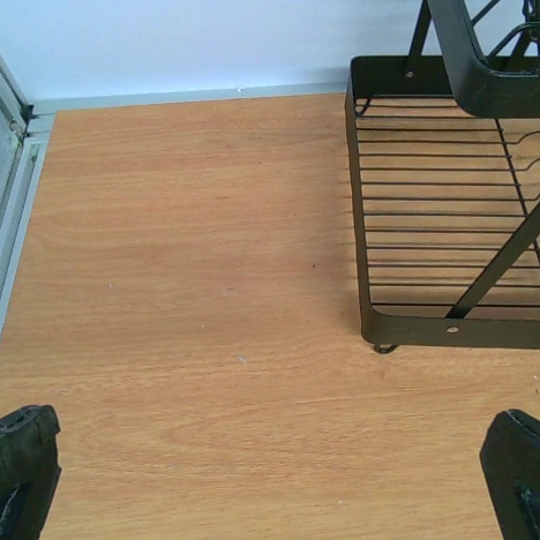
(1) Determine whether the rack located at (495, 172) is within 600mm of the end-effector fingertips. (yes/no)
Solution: Yes
